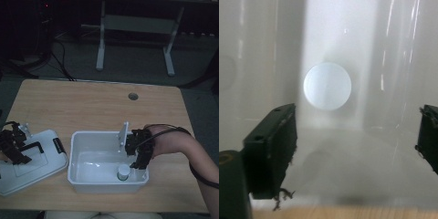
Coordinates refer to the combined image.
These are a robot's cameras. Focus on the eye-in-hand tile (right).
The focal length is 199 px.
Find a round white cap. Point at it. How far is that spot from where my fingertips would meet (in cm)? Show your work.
Where the fingertips would meet: pixel (353, 120), depth ≈ 11.2 cm
Round white cap: pixel (327, 86), depth ≈ 16.7 cm
Forward = object depth - fingertip depth = 16.7 - 11.2 = 5.5 cm
Right of the fingertips ≈ -1.8 cm
Down from the fingertips ≈ -2.6 cm
Straight-line distance = √(forward² + right² + down²) = √(5.5² + (-1.8)² + (-2.6)²) = 6.3 cm
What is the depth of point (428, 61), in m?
0.23
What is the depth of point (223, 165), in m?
0.06
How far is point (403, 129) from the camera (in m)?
0.24
